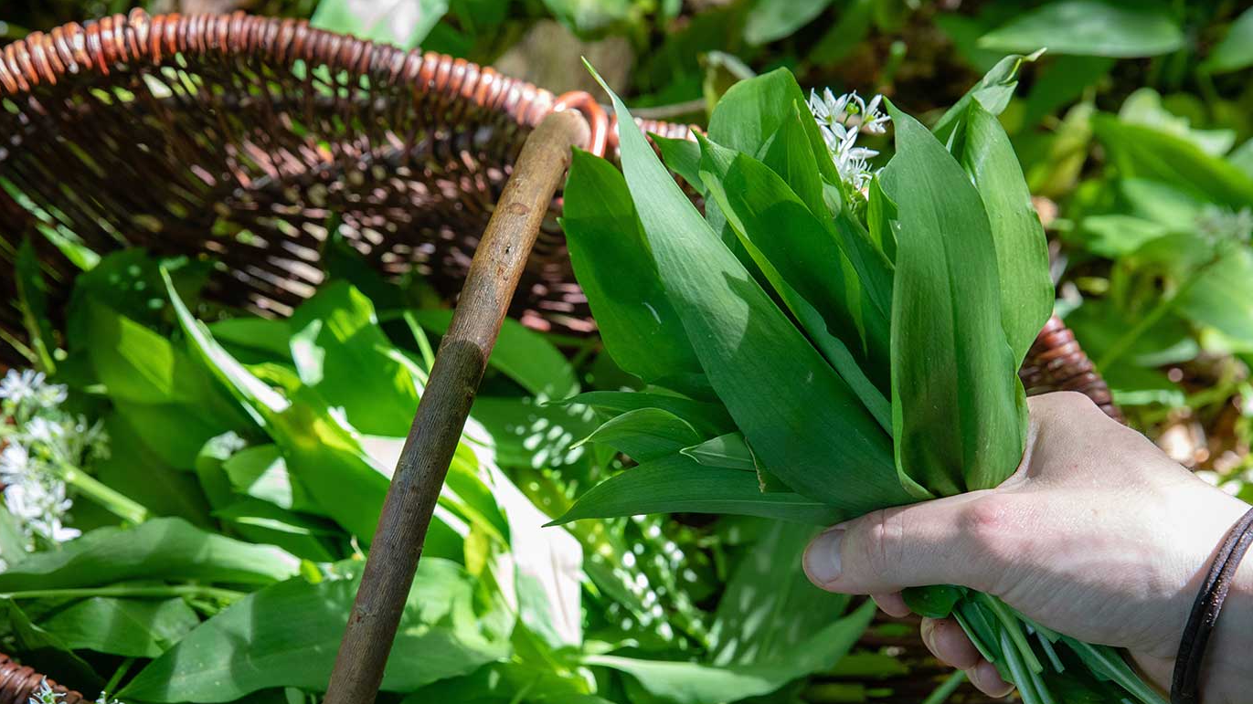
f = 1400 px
In this picture, how far from the camera is the basket handle at column 442, row 427?
1) 26.1 cm 2) 42.4 cm
Answer:
2)
Roughly how far is the wild garlic leaf at column 757, row 352 from the basket handle at column 442, row 427 in the actual scene?
1) 6.8 cm 2) 9.7 cm 3) 4.7 cm 4) 14.0 cm
Answer:
2)
